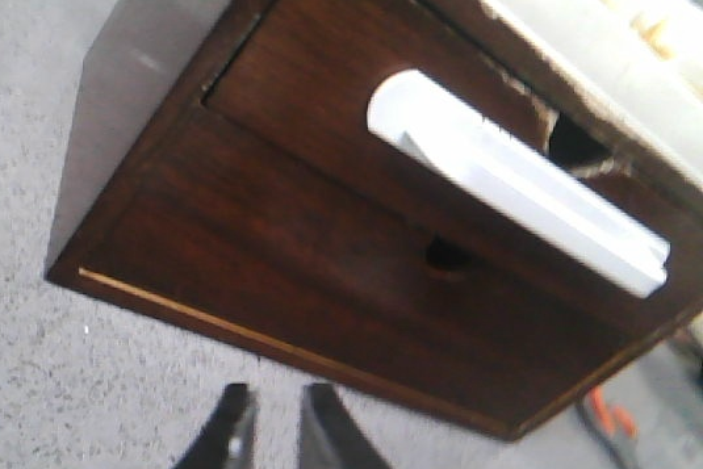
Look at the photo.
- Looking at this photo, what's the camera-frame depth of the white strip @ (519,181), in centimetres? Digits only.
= 29.2
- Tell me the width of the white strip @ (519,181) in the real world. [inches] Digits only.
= 1.2
